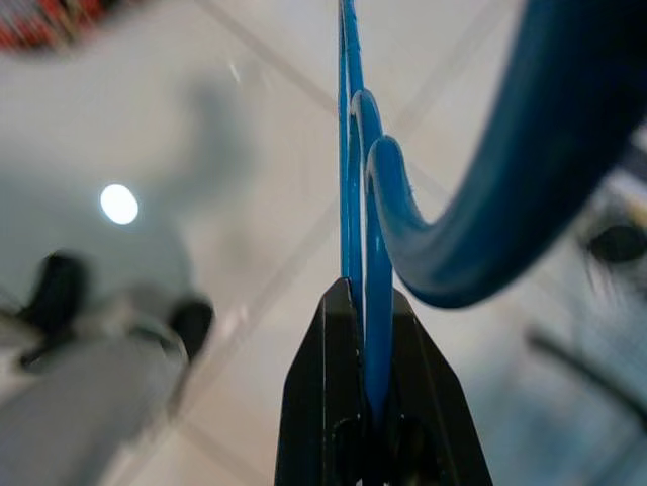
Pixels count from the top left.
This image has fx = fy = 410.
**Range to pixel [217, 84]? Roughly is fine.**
Looks like 66 cm.

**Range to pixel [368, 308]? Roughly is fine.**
Looks like 7 cm.

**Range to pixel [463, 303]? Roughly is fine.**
Looks like 6 cm.

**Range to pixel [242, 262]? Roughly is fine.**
Looks like 64 cm.

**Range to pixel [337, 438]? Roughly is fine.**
Looks like 6 cm.

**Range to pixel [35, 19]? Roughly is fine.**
Looks like 60 cm.

